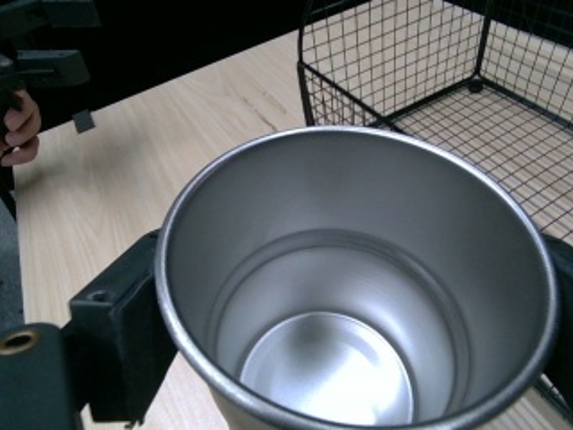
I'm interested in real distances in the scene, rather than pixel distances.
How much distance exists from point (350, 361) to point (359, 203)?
0.05 meters

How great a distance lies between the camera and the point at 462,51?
1.487 feet

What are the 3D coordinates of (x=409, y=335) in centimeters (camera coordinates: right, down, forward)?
(3.6, 3.6, 11.2)

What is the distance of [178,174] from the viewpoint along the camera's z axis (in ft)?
1.29

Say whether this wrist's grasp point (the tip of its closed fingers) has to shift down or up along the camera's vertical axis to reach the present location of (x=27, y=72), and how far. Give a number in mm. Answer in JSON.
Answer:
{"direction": "up", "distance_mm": 110}

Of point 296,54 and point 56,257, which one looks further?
point 296,54

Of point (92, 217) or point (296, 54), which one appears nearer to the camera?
point (92, 217)

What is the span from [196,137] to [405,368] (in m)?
0.37

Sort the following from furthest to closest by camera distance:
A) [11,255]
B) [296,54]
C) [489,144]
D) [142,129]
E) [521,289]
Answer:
[11,255] → [296,54] → [142,129] → [489,144] → [521,289]

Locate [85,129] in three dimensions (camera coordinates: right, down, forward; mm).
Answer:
(-239, -102, 475)

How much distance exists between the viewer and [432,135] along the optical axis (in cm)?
36.6

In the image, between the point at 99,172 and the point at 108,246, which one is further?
the point at 99,172

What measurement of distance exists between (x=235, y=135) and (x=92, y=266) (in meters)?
0.19

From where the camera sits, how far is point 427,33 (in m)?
0.50

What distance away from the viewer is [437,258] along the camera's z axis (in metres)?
0.10

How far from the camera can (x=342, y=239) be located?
0.11 meters

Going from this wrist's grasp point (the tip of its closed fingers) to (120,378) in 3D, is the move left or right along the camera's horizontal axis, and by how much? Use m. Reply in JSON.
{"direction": "left", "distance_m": 0.041}

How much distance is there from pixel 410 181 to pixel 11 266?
1.44 meters

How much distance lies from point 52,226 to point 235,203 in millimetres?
353

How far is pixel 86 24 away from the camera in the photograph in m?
0.37

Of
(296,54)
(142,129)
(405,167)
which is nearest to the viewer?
(405,167)

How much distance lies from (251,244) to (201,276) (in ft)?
0.06

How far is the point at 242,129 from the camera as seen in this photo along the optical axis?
426mm

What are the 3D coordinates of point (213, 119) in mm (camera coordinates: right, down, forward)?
(-82, -109, 449)

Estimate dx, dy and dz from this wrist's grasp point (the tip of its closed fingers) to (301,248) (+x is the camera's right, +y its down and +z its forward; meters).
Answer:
(-0.010, 0.003, 0.001)

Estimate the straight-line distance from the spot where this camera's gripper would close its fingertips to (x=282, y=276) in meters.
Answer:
0.02

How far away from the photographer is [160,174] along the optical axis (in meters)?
0.40
